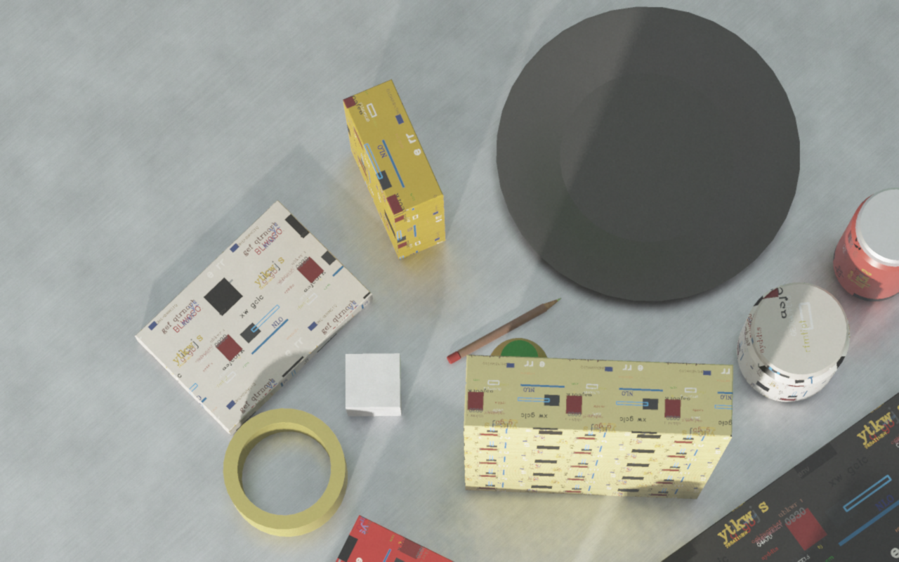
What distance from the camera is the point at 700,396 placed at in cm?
204.9

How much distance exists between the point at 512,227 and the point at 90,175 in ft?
1.18

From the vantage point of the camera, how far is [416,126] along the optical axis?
243.4cm

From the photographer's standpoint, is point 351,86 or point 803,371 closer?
point 803,371

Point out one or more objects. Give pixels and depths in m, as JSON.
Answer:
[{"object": "plate", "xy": [648, 154], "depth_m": 2.423}]

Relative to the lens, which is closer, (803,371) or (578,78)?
(803,371)

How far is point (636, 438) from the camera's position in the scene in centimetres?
206.5

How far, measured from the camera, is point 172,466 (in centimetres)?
237.6

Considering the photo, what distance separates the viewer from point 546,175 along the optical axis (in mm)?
2416

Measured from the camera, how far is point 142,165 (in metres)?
2.43

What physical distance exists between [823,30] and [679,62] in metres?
0.13

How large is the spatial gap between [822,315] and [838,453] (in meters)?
0.12

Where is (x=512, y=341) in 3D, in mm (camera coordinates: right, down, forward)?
(49, 48, 2253)

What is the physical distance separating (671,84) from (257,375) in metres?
0.43

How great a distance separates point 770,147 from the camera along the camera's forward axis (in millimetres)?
2414

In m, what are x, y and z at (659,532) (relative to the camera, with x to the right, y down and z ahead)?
(0.172, 0.206, 2.361)

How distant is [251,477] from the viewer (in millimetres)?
2373
